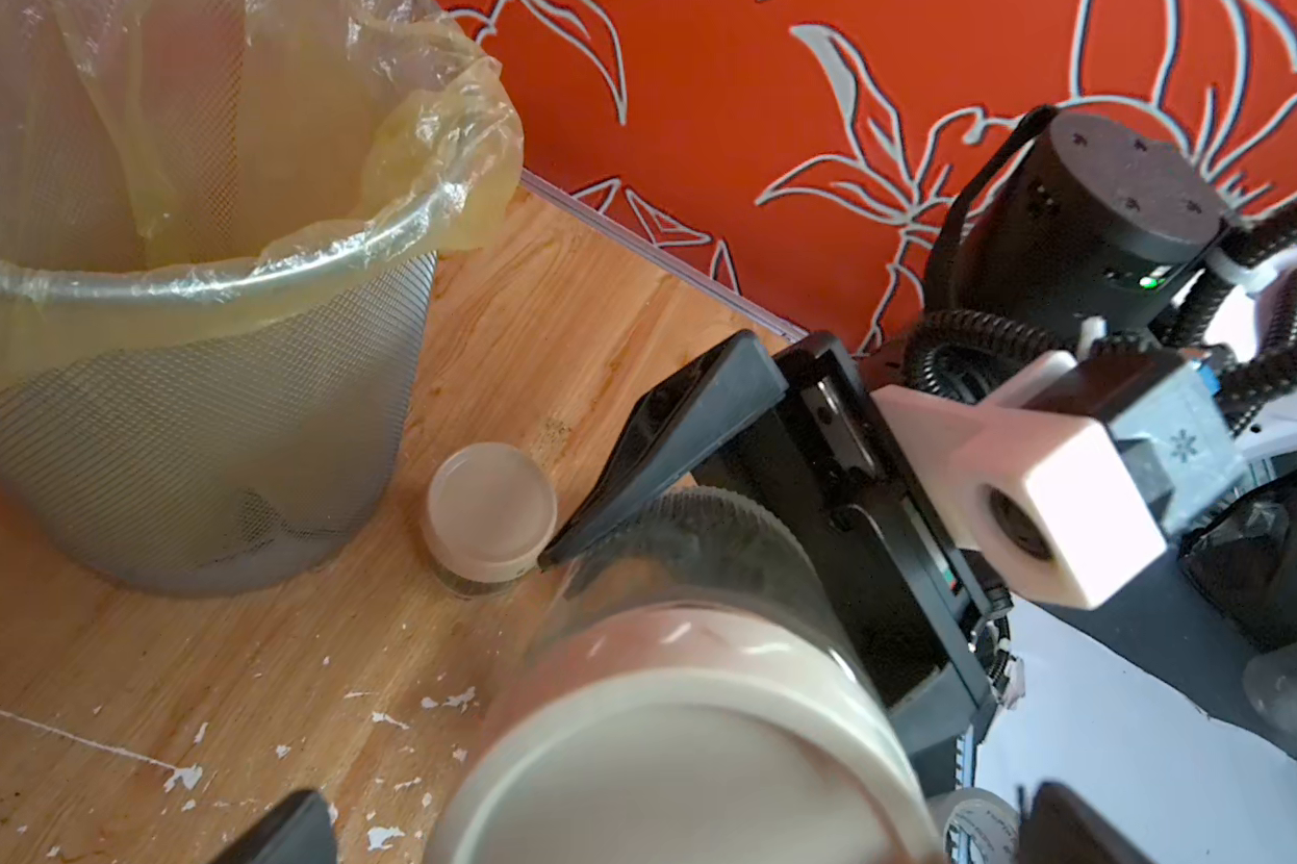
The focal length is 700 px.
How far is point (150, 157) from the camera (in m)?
0.410
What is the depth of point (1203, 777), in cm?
63.0
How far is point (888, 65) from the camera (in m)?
0.626
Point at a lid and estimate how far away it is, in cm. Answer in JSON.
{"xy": [489, 499], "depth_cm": 43.8}
